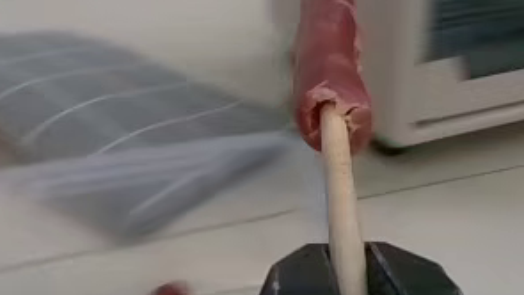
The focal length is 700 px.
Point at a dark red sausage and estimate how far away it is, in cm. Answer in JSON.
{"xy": [341, 75], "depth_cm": 13.1}
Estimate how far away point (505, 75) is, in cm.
32.9
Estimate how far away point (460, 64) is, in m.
0.319
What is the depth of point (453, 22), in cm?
30.5
